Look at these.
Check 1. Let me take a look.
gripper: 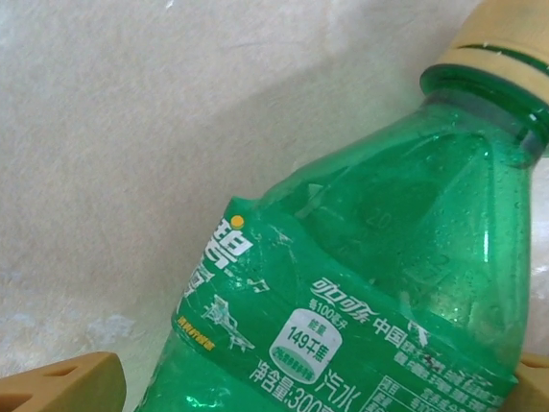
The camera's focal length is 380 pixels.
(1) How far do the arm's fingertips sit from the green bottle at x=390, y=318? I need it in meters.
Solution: 0.039 m.
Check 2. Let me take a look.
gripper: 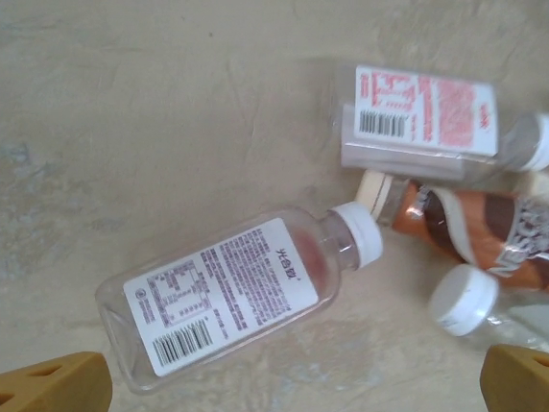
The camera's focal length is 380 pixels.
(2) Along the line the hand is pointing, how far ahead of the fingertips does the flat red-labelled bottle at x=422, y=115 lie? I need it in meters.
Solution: 0.170 m.
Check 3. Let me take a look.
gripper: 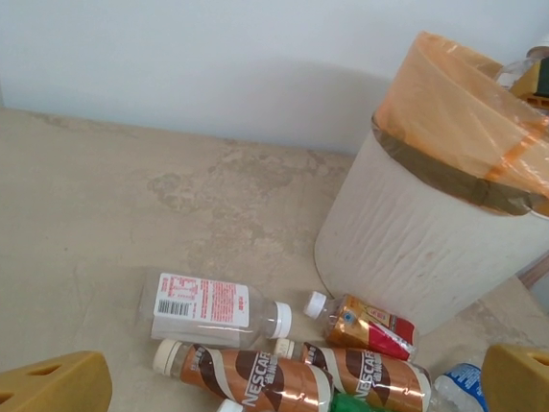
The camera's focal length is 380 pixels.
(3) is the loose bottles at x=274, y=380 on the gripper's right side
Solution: No.
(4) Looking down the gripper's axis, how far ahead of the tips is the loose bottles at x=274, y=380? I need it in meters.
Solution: 0.168 m.
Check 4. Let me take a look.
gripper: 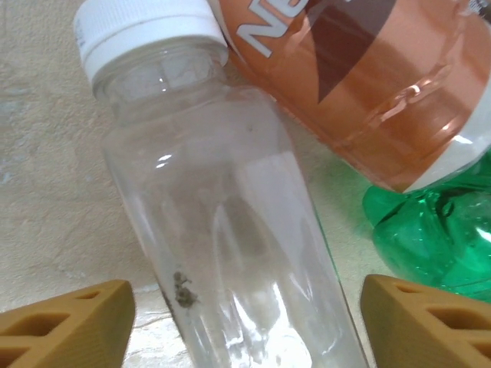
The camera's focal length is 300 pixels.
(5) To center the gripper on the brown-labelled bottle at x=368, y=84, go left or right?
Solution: Right.
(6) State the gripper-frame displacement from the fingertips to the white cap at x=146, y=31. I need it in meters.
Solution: 0.024 m to the left, then 0.073 m up, then 0.010 m forward.
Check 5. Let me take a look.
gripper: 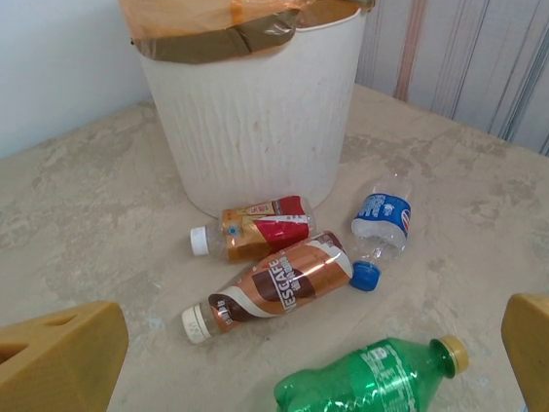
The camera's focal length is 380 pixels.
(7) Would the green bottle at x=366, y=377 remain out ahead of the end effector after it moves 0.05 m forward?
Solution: Yes.
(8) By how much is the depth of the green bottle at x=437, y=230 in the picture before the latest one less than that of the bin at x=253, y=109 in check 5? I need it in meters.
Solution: 0.255 m.
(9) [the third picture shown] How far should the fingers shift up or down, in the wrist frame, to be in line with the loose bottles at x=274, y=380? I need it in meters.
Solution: 0.193 m down.
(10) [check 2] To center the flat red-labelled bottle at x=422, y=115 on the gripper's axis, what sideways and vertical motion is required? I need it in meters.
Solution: 0.081 m to the right, then 0.033 m up.
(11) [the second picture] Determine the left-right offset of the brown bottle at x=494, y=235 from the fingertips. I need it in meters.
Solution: 0.116 m to the right.
